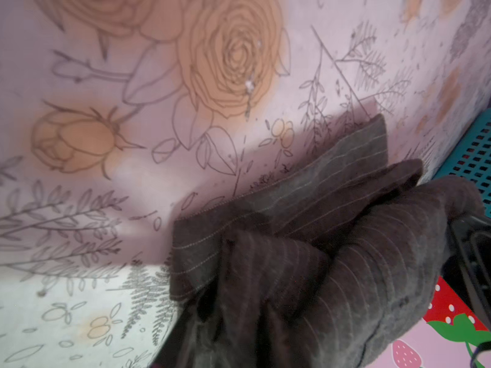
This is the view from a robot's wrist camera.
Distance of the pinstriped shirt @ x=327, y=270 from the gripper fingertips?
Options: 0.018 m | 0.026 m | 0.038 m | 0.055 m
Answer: 0.055 m
